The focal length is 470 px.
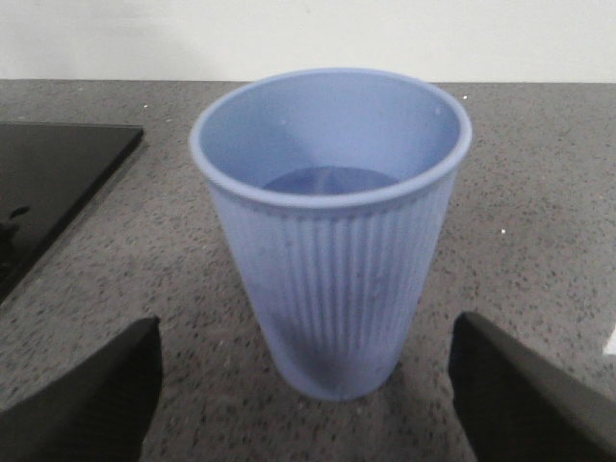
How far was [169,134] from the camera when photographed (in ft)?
1.23

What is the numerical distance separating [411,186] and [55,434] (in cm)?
8.6

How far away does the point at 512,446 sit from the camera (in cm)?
8.8

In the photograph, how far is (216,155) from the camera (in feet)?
0.49

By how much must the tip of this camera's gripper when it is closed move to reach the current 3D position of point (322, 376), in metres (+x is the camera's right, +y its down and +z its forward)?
(0.003, 0.026, 0.057)

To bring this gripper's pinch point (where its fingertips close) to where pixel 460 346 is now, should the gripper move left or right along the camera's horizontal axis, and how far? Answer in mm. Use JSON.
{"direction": "right", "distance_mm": 34}

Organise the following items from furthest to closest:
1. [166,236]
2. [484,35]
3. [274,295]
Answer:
1. [484,35]
2. [166,236]
3. [274,295]

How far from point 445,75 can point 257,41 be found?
165 mm

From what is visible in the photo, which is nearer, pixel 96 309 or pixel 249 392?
pixel 249 392

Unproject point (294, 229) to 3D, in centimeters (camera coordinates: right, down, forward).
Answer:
(-0.4, 0.2, 12.0)

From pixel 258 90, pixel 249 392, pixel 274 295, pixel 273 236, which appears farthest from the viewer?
pixel 249 392

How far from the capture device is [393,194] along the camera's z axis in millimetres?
114

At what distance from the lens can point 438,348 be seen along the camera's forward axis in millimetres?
204

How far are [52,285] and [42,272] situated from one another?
0.01 metres

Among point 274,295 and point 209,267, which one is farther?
point 209,267

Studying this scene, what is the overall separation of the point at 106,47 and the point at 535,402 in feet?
1.54

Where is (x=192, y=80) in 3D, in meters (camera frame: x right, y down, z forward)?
(-0.112, -0.133, 0.448)

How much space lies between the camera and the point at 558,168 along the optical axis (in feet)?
1.00

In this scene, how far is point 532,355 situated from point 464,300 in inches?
5.31

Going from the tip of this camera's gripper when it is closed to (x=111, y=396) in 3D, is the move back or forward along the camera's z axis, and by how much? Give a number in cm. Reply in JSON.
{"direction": "back", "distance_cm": 3.0}

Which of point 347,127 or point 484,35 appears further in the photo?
point 484,35

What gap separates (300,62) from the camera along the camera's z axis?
1.373 feet

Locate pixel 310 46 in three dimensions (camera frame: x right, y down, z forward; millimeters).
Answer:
(-1, -151, 409)

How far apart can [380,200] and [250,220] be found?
0.04 m

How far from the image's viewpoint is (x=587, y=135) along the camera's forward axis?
0.34 metres

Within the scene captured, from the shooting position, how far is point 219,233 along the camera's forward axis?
0.27 m

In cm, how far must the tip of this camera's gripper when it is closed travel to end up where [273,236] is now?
3.0
